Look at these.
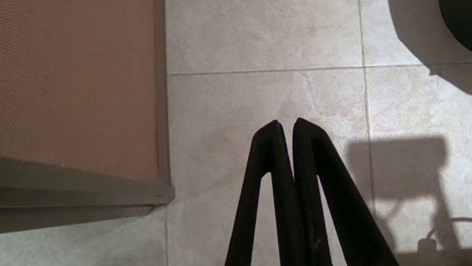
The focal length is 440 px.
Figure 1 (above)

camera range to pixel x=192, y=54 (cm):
68.7
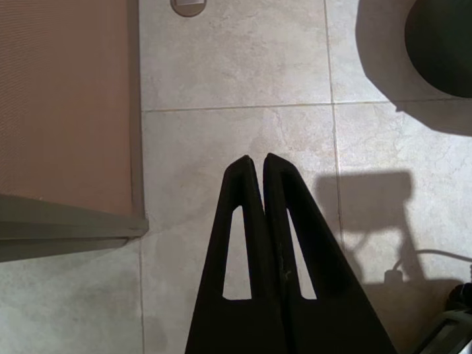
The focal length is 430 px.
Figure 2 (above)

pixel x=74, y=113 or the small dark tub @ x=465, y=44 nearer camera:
pixel x=74, y=113
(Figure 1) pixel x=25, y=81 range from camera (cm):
28.3
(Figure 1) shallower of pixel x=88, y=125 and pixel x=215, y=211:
pixel x=88, y=125
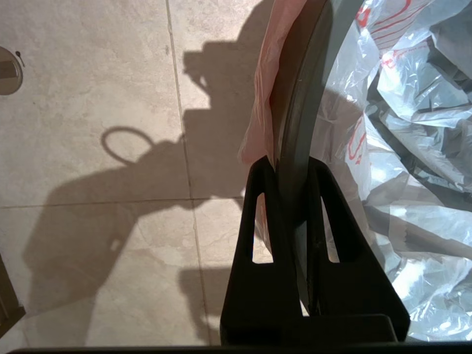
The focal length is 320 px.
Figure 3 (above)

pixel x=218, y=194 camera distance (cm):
46.1
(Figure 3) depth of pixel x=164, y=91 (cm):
42.7
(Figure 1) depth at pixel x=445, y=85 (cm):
66.9
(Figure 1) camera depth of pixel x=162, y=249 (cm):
64.2
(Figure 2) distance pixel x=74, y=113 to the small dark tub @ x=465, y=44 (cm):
49.0
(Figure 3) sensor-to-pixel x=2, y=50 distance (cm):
42.7
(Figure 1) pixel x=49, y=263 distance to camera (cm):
64.4
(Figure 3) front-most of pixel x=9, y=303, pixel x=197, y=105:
pixel x=197, y=105
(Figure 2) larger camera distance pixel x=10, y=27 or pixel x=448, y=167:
pixel x=448, y=167
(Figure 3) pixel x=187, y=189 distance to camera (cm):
46.2
